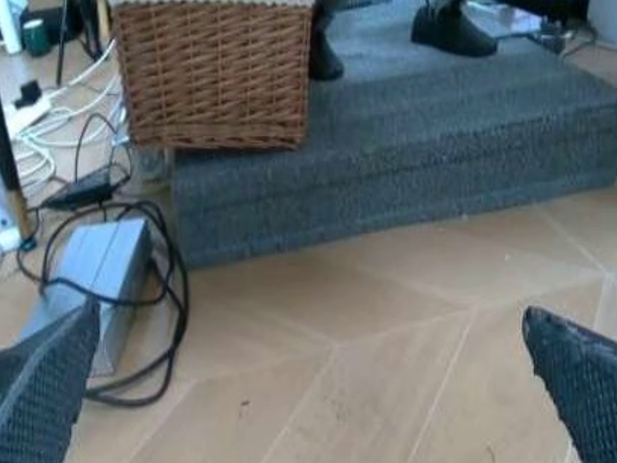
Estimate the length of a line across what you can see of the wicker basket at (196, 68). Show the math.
Real size ≈ 29.1 cm
Edge pixels: (120, 68), (307, 68)
Size in the image = 307 - 120 = 187 px
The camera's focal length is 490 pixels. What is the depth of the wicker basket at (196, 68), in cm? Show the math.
Distance from the camera = focal length * real size / size in the image = 490 * 29.1 / 187 = 76.3 cm
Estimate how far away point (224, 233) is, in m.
0.816
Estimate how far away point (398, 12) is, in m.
1.306
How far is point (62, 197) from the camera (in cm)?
103.3
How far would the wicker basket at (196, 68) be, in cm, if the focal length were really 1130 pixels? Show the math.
Distance from the camera = focal length * real size / size in the image = 1130 * 29.1 / 187 = 175.8 cm
